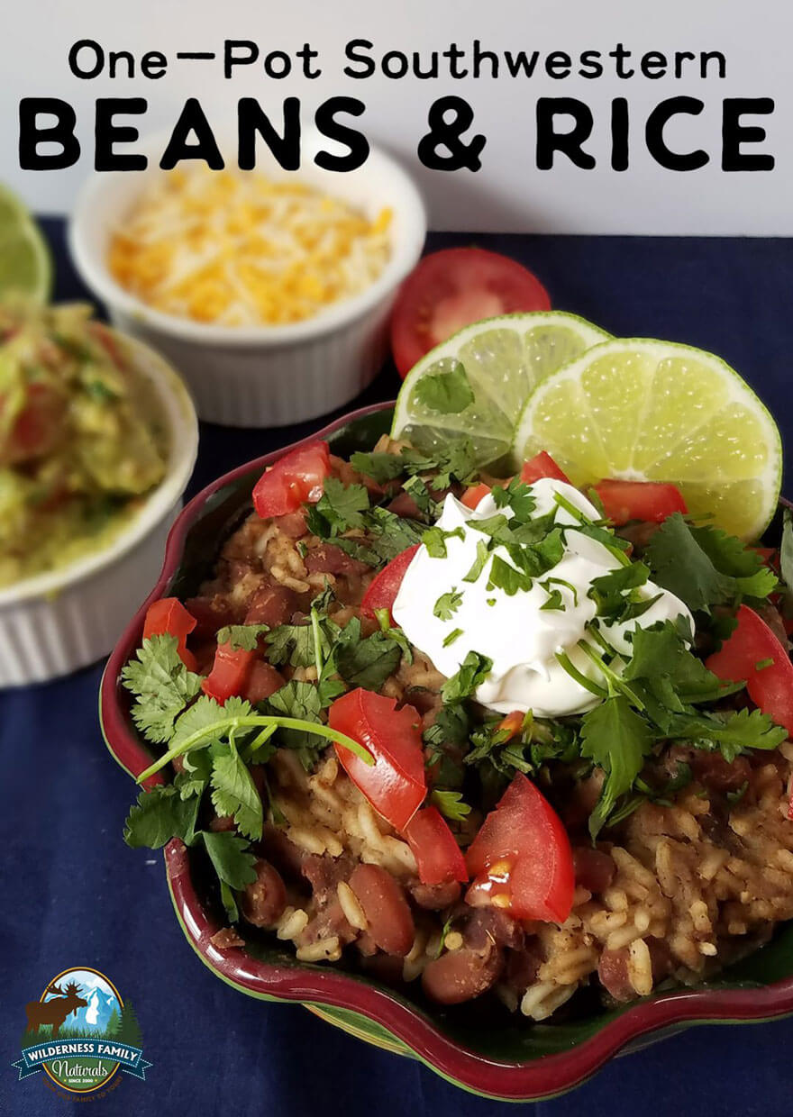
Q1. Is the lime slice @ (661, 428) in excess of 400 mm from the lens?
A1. no

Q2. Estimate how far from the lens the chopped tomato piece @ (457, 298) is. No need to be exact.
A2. Around 370 mm.

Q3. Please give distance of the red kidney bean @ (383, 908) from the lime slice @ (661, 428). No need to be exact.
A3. I'd say 115 mm.

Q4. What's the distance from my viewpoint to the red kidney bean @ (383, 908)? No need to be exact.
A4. It's about 234 mm away.

